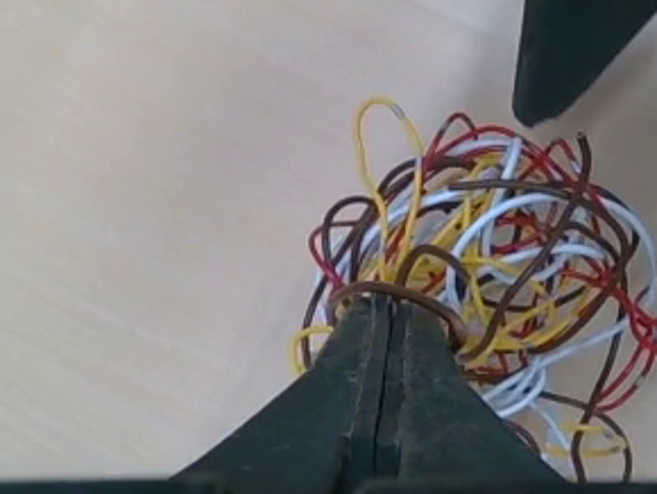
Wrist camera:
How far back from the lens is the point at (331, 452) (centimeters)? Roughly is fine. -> 9 centimeters.
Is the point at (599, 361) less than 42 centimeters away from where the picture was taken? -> Yes.
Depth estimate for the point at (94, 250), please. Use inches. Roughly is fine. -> 12 inches.
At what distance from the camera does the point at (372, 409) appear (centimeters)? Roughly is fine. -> 10 centimeters.
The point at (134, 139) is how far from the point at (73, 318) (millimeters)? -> 63 millimeters.
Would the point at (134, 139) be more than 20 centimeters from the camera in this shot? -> Yes.
